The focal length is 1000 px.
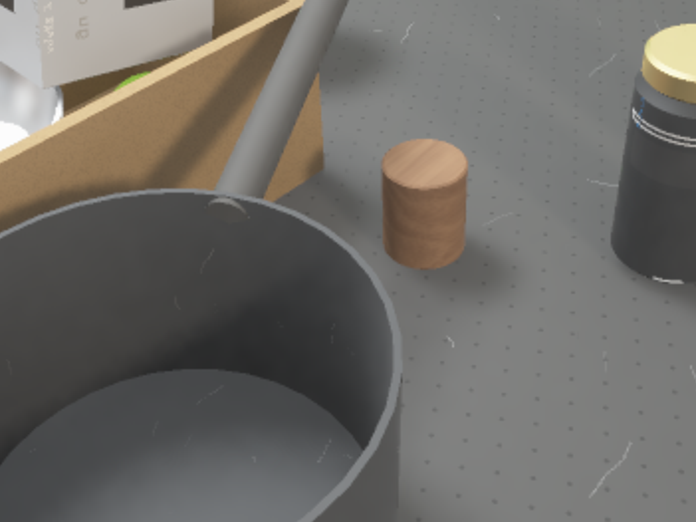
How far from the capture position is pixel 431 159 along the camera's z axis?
551mm

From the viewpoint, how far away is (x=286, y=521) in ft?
1.462

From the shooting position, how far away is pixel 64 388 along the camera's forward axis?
19.27 inches

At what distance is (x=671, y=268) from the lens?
54.4 centimetres

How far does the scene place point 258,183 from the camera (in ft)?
1.479

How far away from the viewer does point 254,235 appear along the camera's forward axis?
44.7 centimetres
